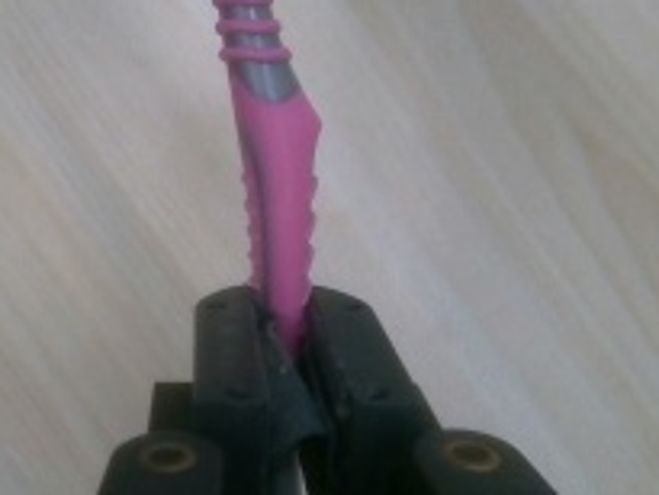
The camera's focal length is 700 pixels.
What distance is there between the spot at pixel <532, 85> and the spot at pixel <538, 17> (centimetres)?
1.8cm
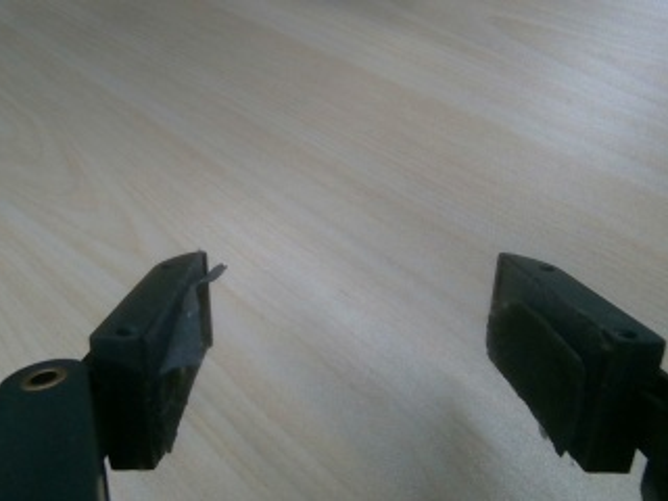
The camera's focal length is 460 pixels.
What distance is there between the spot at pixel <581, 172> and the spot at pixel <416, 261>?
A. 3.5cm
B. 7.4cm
B
